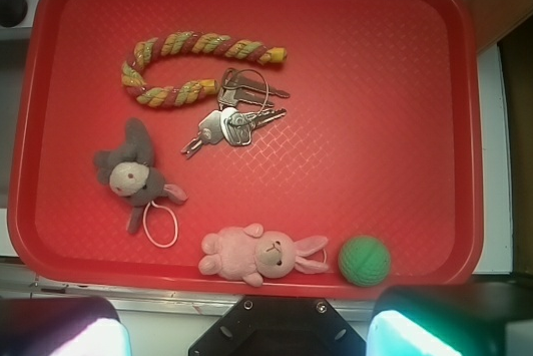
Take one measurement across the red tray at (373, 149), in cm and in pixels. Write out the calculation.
Physical span ≈ 41.6 cm
Opposite edges: (19, 116), (479, 137)
Span in the image = √((479 − 19)² + (137 − 116)²) = 460 px
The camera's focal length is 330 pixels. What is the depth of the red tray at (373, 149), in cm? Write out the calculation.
Depth = focal length × physical span / span in the image = 330 × 41.6 / 460 = 29.8 cm
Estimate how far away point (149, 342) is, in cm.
28.2
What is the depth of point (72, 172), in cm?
29.4
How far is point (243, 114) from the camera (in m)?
0.295
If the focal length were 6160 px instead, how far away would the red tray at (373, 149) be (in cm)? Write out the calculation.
Depth = focal length × physical span / span in the image = 6160 × 41.6 / 460 = 557.1 cm
